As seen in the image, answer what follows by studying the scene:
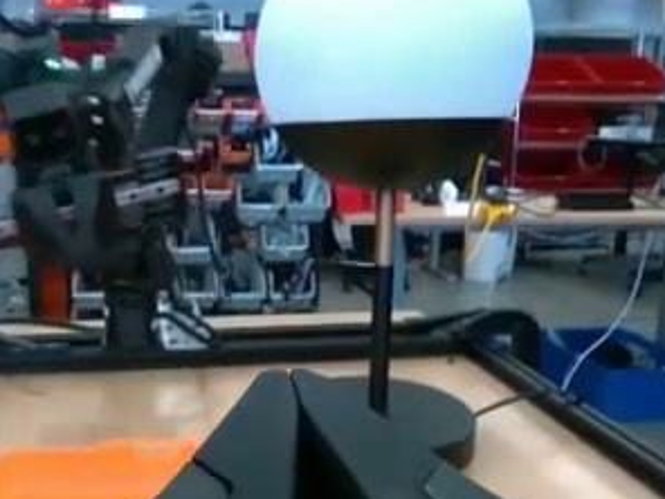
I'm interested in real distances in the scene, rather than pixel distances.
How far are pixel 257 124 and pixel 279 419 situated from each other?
229.7 cm

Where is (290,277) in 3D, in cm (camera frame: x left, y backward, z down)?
(14.8, -243.7, 9.4)

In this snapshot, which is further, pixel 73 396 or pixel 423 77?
pixel 73 396

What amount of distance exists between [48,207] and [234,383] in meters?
0.290

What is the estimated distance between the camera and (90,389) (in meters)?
0.657

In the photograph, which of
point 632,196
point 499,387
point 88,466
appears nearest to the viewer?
point 88,466

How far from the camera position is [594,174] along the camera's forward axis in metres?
3.913

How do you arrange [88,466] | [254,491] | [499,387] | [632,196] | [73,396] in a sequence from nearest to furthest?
[254,491], [88,466], [73,396], [499,387], [632,196]

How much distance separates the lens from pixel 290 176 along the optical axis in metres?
2.335

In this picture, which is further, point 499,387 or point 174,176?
point 499,387

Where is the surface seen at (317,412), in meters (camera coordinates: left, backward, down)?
(0.002, -0.089, 0.020)

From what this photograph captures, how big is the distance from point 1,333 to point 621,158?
3678mm

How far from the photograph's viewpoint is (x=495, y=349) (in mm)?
806

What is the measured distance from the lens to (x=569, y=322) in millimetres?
3430

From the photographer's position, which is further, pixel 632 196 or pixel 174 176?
pixel 632 196

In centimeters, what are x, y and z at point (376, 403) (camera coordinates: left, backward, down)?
(-3.2, -59.0, 12.3)

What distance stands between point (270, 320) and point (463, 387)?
0.250m

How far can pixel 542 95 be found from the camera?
4.023m

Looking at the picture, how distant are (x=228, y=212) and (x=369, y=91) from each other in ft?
6.241

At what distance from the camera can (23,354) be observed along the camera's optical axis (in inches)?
27.28

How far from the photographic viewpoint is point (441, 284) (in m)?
3.755

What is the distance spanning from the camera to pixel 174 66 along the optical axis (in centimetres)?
77.2

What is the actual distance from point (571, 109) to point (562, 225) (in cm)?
160.6
